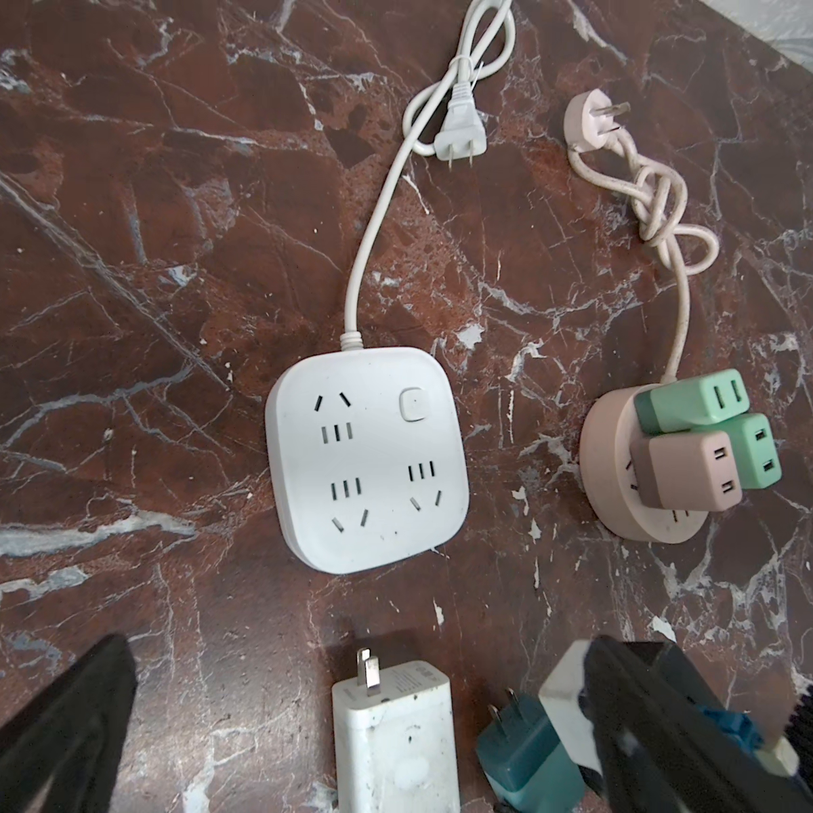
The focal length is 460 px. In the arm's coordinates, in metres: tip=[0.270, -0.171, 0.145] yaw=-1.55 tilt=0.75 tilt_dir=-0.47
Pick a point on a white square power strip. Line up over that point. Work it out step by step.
White square power strip: pixel (365, 458)
Spot straight below the gripper: (242, 569)
Gap right in the picture ≈ 0.051 m
Gap up in the picture ≈ 0.049 m
Picture right, in the arm's axes = (cos(yaw), sin(yaw)) = (cos(-1.55), sin(-1.55)) = (0.021, -1.000)
Picture up, in the arm's axes = (-sin(yaw), cos(yaw)) = (1.000, 0.021)
Move = gap right × picture right + gap up × picture up = 0.051 × (0.021, -1.000) + 0.049 × (1.000, 0.021) = (0.050, -0.050) m
Goal = tip + move = (0.270, -0.171) + (0.050, -0.050) = (0.320, -0.221) m
Distance to move = √(0.050² + (-0.050)²) = 0.071 m
Lined up before the move (within 0.02 m)? 0.071 ≥ 0.02, so no
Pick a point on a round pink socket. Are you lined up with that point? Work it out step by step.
Round pink socket: pixel (626, 485)
Spot straight below the gripper: (242, 569)
Gap right in the picture ≈ 0.232 m
Gap up in the picture ≈ 0.038 m
Picture right, in the arm's axes = (cos(yaw), sin(yaw)) = (cos(-1.55), sin(-1.55)) = (0.021, -1.000)
Picture up, in the arm's axes = (-sin(yaw), cos(yaw)) = (1.000, 0.021)
Move = gap right × picture right + gap up × picture up = 0.232 × (0.021, -1.000) + 0.038 × (1.000, 0.021) = (0.043, -0.231) m
Goal = tip + move = (0.270, -0.171) + (0.043, -0.231) = (0.313, -0.402) m
Distance to move = √(0.043² + (-0.231)²) = 0.235 m
Lined up (within 0.02 m)? 0.235 ≥ 0.02, so no
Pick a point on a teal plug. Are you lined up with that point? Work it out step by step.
Teal plug: pixel (528, 764)
Spot straight below the gripper: (242, 569)
Gap right in the picture ≈ 0.133 m
Gap up in the picture ≈ -0.088 m
Picture right, in the arm's axes = (cos(yaw), sin(yaw)) = (cos(-1.55), sin(-1.55)) = (0.021, -1.000)
Picture up, in the arm's axes = (-sin(yaw), cos(yaw)) = (1.000, 0.021)
Move = gap right × picture right + gap up × picture up = 0.133 × (0.021, -1.000) + (-0.088) × (1.000, 0.021) = (-0.085, -0.135) m
Goal = tip + move = (0.270, -0.171) + (-0.085, -0.135) = (0.185, -0.306) m
Distance to move = √((-0.085)² + (-0.135)²) = 0.160 m
Lined up (within 0.02 m)? 0.160 ≥ 0.02, so no
